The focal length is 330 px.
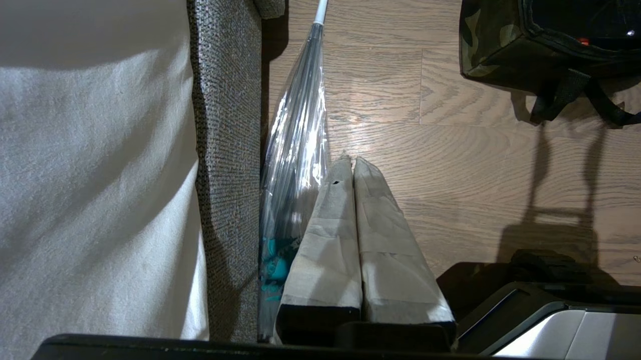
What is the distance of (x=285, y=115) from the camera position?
20.86 inches

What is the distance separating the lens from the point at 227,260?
30.7cm

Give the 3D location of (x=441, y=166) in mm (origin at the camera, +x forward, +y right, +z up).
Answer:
(558, 210, 31)

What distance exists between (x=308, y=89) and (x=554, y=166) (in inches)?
17.42

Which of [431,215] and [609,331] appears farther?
[431,215]

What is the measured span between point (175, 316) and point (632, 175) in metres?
0.724

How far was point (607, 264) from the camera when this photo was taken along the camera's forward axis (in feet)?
1.831

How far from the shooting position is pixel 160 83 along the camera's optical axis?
0.618 ft

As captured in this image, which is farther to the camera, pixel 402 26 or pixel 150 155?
pixel 402 26

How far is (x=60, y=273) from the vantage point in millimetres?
123

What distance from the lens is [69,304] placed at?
0.128m

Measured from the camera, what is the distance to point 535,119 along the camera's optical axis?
544 millimetres

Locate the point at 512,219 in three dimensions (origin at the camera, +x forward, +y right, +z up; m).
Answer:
(0.558, 0.334, -0.061)

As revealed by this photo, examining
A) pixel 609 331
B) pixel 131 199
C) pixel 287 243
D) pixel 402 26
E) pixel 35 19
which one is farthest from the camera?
pixel 402 26

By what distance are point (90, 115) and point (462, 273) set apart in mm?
585

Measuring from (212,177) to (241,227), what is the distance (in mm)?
99

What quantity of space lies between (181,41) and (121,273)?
0.153m

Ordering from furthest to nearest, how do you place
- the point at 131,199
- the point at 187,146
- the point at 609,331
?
1. the point at 609,331
2. the point at 187,146
3. the point at 131,199

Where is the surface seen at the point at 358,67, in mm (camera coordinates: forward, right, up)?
(555, 66, 202)

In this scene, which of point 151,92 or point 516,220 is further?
point 516,220

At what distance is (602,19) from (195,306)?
1.812ft

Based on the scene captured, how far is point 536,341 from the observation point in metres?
0.313

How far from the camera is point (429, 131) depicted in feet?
1.823
